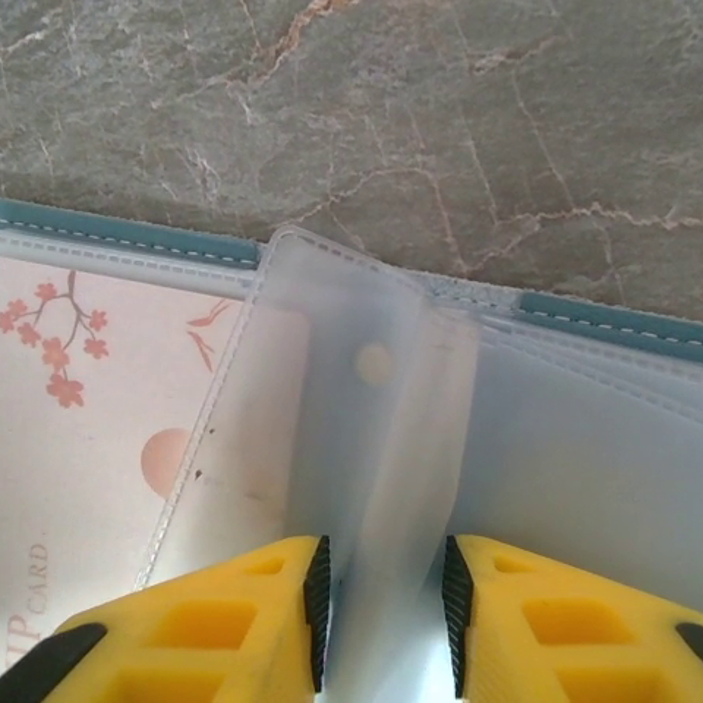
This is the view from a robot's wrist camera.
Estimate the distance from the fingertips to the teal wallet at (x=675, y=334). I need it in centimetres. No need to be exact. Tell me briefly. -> The teal wallet at (x=675, y=334) lies roughly 6cm from the fingertips.
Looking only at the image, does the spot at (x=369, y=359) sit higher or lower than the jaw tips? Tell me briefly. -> In the image, the spot at (x=369, y=359) appears higher than the jaw tips.
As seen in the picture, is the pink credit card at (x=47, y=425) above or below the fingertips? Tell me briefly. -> In the picture, the pink credit card at (x=47, y=425) is above the fingertips.
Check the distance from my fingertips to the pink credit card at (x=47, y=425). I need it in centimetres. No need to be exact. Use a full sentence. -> The pink credit card at (x=47, y=425) lies roughly 6cm from the fingertips.
